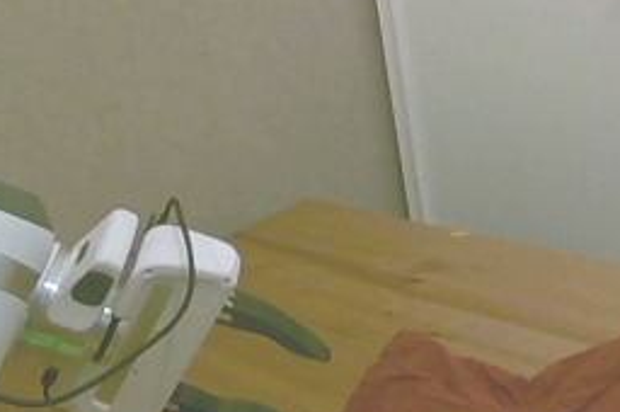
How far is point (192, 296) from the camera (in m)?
0.710
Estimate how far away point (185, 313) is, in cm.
71.8
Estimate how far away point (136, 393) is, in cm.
75.5
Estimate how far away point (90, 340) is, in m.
0.708
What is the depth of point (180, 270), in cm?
69.2
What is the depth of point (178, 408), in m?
0.777
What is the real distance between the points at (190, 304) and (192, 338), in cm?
3.5
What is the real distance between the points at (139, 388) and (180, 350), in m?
0.055
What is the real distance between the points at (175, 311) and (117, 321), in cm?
4.4
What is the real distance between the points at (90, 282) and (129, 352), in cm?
8.9
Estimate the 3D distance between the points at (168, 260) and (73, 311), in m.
0.077
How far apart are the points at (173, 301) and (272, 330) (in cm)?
8.2
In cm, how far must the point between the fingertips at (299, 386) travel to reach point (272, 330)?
7.4
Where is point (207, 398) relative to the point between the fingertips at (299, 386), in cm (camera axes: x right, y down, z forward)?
-7.5, 0.8, -0.7
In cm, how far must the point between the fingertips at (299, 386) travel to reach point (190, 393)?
8.8
